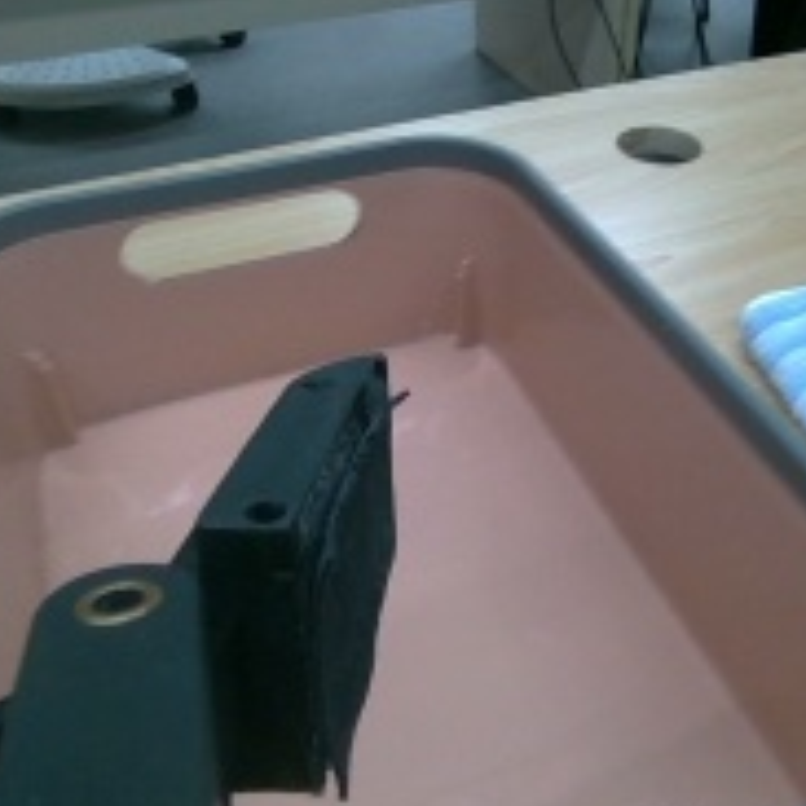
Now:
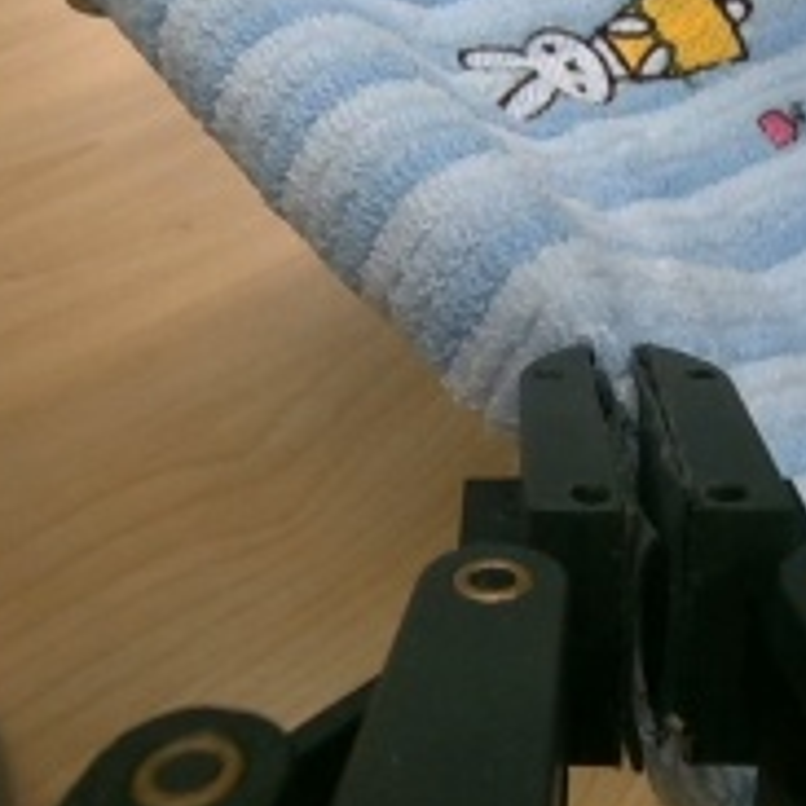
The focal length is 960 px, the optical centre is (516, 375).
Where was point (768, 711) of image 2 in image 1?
on the gripper
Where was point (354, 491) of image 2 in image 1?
out of view
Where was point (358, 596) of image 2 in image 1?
out of view
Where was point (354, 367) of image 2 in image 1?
out of view
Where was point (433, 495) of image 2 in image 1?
out of view
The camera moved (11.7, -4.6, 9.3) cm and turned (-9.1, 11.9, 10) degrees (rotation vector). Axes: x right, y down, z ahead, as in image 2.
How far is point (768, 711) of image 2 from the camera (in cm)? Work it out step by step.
Match in image 1: it moves with the camera, so can't triangulate
Depth ≈ 7.8 cm
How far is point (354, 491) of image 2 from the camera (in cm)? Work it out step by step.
Match in image 1: out of view, so can't triangulate
Depth ≈ 25.5 cm
